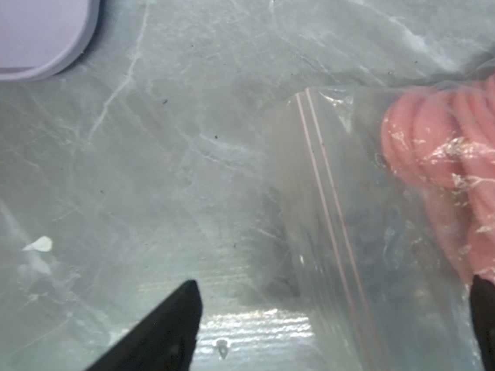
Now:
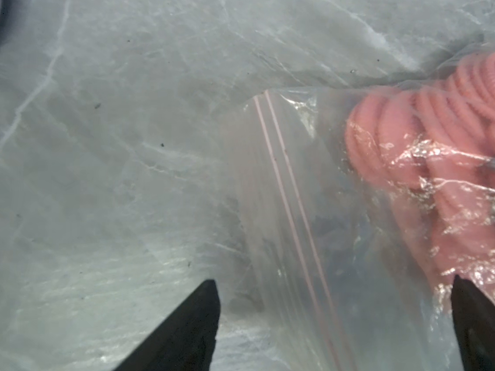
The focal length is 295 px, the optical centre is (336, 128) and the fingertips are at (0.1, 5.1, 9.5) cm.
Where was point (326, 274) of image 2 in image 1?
[358, 264]
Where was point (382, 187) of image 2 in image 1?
[414, 182]
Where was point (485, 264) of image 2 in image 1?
out of view
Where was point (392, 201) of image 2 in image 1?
[425, 196]
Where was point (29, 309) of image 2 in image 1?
[106, 271]
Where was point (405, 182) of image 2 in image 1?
[437, 178]
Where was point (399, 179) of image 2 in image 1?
[432, 175]
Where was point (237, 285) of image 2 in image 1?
[276, 269]
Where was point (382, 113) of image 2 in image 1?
[418, 112]
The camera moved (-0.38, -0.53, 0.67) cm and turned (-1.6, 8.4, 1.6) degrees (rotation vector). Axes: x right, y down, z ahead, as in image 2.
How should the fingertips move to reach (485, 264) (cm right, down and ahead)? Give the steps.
Same point in image 1: out of view, so can't triangulate
Depth ≈ 12.0 cm
Right of the camera ≈ 6.1 cm
Down from the camera ≈ 5.2 cm
Offset = (right, down, depth) − fingertips = (6.1, 5.2, 12.0) − (0.1, 5.1, 9.5) = (6.0, 0.1, 2.5) cm
Between the fingers? no
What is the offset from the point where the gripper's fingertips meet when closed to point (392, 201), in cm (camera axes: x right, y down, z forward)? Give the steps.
Same point in image 1: (425, 196)
Lens distortion: small, but non-square pixels can throw off triangulation
Depth ≈ 13.2 cm
Right of the camera ≈ 2.5 cm
Down from the camera ≈ 3.0 cm
Offset = (right, down, depth) − fingertips = (2.5, 3.0, 13.2) − (0.1, 5.1, 9.5) = (2.4, -2.1, 3.7) cm
Between the fingers? no
